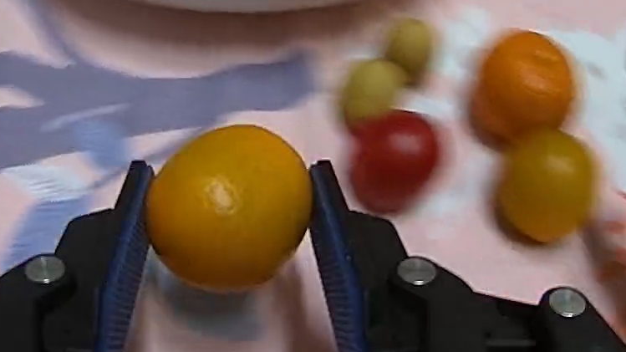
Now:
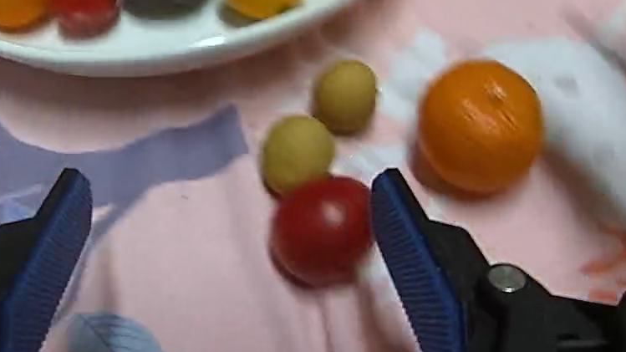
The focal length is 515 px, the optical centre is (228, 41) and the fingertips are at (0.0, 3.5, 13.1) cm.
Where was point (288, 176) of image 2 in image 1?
[363, 110]
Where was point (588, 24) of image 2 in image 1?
[616, 24]
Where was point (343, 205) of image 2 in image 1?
[417, 137]
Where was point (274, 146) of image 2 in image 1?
[352, 81]
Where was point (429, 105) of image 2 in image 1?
[487, 63]
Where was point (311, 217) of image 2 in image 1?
[388, 145]
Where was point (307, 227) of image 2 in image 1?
[385, 154]
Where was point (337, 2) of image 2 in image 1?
out of view
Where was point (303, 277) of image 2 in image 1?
[379, 200]
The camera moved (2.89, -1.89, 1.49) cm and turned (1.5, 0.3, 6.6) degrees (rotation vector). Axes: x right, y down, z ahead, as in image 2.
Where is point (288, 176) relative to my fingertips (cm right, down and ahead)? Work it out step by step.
In image 1: (363, 110)
Lens distortion: small
Corrected for the turn = (363, 110) rotated by (-1.5, -0.3, -6.6) degrees = (368, 108)
Disparity in x = 368 - 288 = 80 px
Pixels from centre = 368 - 228 = 140 px
Depth = (focal length * move right - pixels from centre * move ahead) / disparity = (515 * 2.89 - 140 * 1.49) / 80 = (1488.35 - 208.6) / 80 = 1279.75 / 80 = 16.0 cm
Right of the camera = (x - centre x) * depth / focal length = (288 - 228) * 16.0 / 515 = 1.9 cm
Down from the camera = (y - centre y) * depth / focal length = (176 - 41) * 16.0 / 515 = 4.2 cm
Offset = (right, down, depth) - fingertips = (1.9, 4.2, 16.0) - (0.0, 3.5, 13.1) = (1.9, 0.7, 2.9) cm
Is that point where the fingertips would close? no
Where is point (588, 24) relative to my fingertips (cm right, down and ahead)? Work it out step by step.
In image 1: (616, 24)
Lens distortion: too large to triangulate
Estimated depth: about 20.2 cm
Right of the camera: about 17.2 cm
Down from the camera: about -0.8 cm
Offset = (right, down, depth) - fingertips = (17.2, -0.8, 20.2) - (0.0, 3.5, 13.1) = (17.2, -4.3, 7.1) cm
Is that point where the fingertips would close? no
